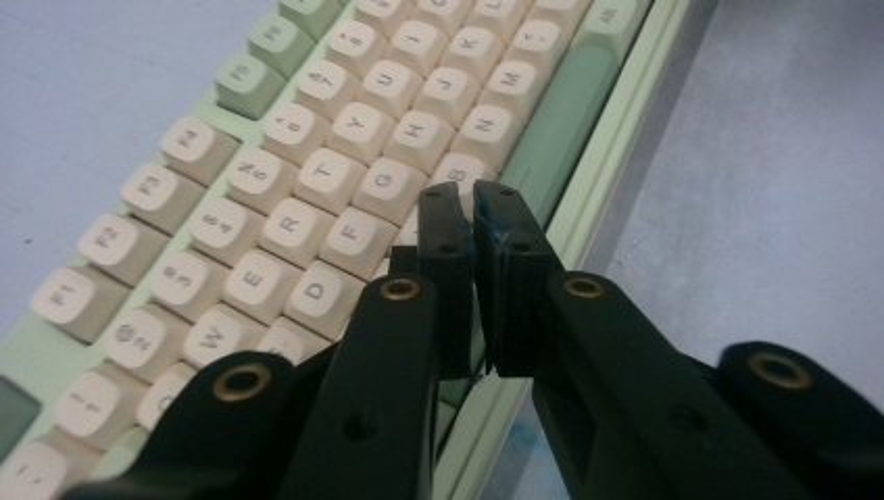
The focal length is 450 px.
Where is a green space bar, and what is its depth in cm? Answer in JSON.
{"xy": [551, 146], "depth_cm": 13.0}
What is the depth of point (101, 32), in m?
0.240
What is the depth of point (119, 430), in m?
0.116
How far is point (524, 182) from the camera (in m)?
0.126
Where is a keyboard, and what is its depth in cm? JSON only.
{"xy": [378, 98], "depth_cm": 14.5}
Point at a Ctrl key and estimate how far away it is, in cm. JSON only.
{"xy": [78, 296], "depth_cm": 12.6}
